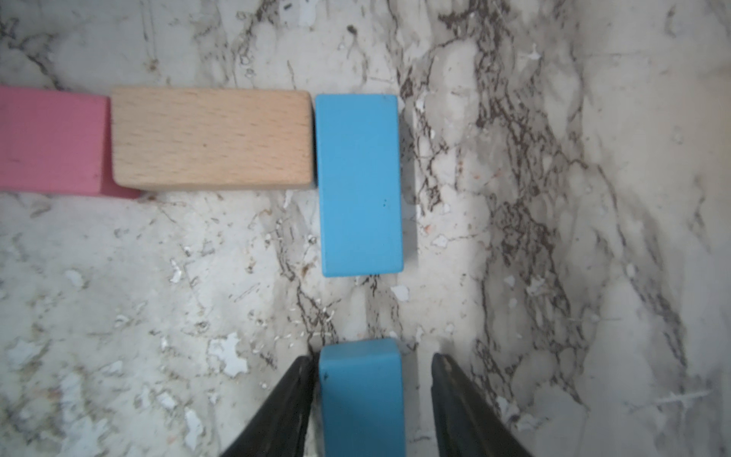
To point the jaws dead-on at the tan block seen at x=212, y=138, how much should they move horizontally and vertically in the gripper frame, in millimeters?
left by 50 mm; up by 75 mm

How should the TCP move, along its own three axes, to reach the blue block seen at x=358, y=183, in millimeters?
left by 4 mm; up by 61 mm; forward by 22 mm

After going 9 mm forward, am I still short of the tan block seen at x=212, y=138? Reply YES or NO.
YES

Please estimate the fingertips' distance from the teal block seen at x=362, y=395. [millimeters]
about 9 mm

